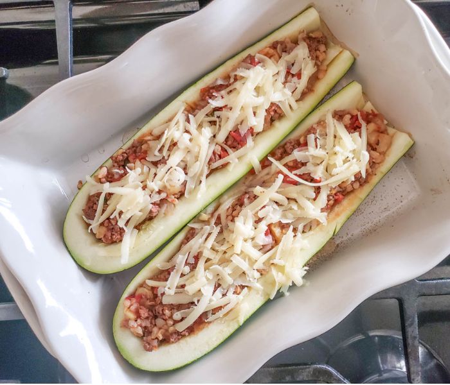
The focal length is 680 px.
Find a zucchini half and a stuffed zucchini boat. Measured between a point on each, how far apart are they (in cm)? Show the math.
Zucchini half: at (254, 297), depth ≈ 36.0 cm
Stuffed zucchini boat: at (257, 236), depth ≈ 35.7 cm
Gap in the image plane ≈ 3.2 cm
Depth gap = 36.0 - 35.7 = 0.3 cm
Straight-line distance = √(gap in the image plane² + depth gap²) = √(3.2² + 0.3²) = 3.2 cm
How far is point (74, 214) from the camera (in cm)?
36.8
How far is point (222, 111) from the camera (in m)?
0.363
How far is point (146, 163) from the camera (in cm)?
36.5
